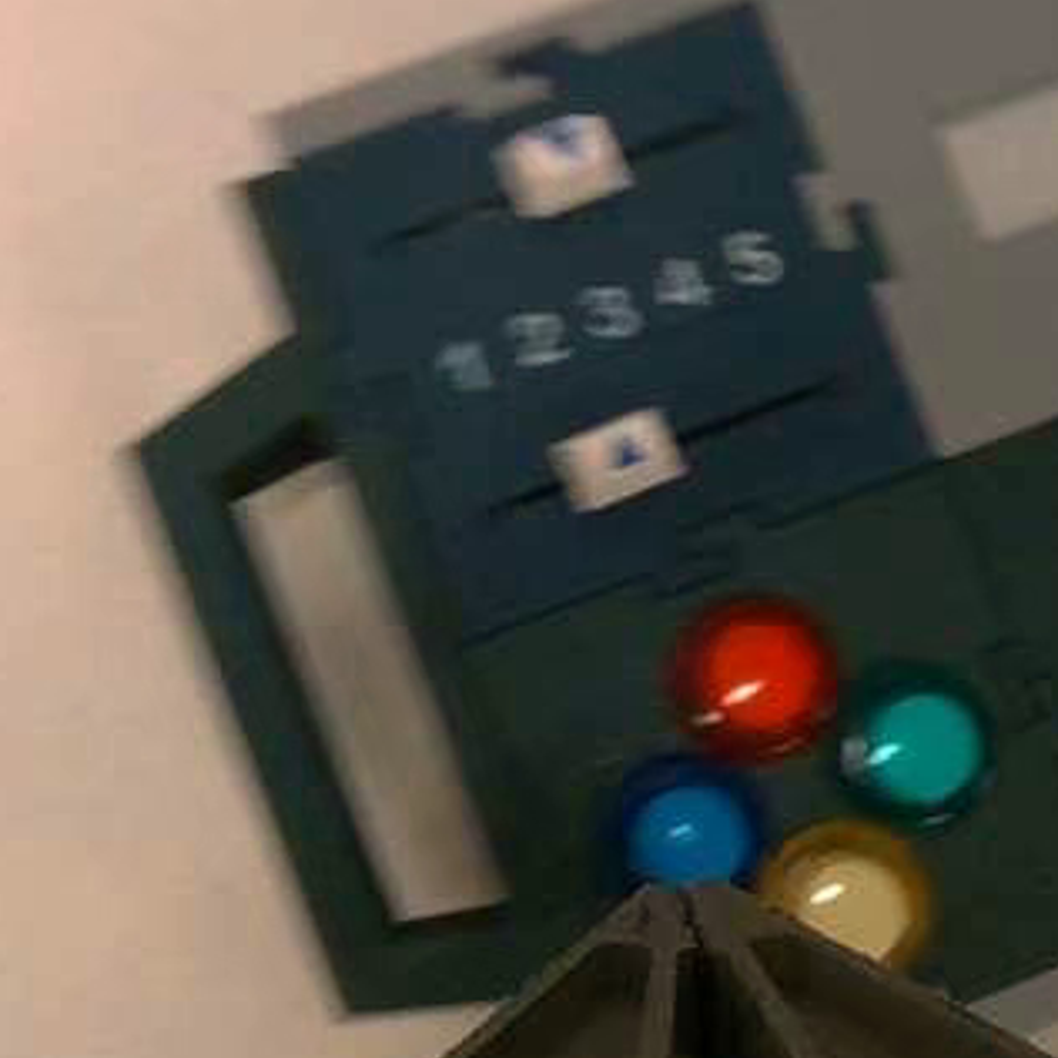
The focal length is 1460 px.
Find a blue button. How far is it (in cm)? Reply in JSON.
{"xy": [688, 832], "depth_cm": 26.8}
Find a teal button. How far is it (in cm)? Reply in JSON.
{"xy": [909, 748], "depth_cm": 27.1}
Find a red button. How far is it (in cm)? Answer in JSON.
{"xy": [751, 671], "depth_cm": 26.9}
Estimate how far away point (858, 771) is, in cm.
27.4
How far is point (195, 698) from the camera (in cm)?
35.8
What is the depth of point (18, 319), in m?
0.360
